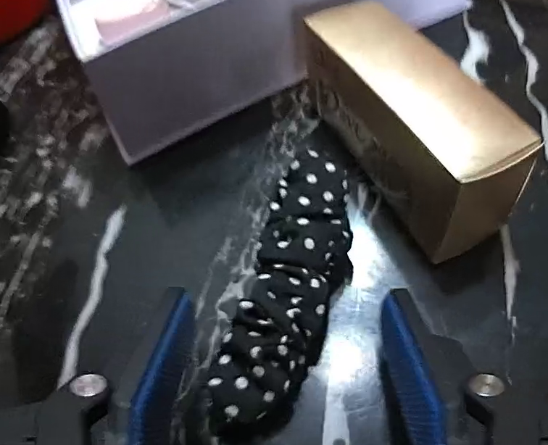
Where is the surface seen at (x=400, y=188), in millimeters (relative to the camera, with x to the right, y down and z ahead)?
(43, -11, 146)

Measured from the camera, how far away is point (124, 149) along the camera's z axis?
197mm

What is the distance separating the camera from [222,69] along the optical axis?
19.0 cm

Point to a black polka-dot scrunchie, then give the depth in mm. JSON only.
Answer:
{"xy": [291, 287], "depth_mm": 132}

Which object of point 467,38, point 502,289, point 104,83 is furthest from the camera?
point 467,38

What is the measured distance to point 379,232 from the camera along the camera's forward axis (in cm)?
16.0

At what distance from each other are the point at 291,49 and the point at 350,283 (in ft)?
0.377

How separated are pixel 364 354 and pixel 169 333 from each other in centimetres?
6.8

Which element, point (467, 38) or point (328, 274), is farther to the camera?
point (467, 38)

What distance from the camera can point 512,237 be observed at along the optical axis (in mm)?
149

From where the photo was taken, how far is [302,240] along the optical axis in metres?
0.138

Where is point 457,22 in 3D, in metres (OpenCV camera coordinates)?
(0.108, -0.116, 0.228)

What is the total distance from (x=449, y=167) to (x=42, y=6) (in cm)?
35.9

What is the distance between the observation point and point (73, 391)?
0.073 m

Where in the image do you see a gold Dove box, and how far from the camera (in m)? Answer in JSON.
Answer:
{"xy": [421, 120], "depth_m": 0.126}

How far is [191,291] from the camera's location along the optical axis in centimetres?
15.9

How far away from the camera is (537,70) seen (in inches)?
7.74

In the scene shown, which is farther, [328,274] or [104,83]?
[104,83]

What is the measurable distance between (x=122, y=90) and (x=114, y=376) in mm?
128
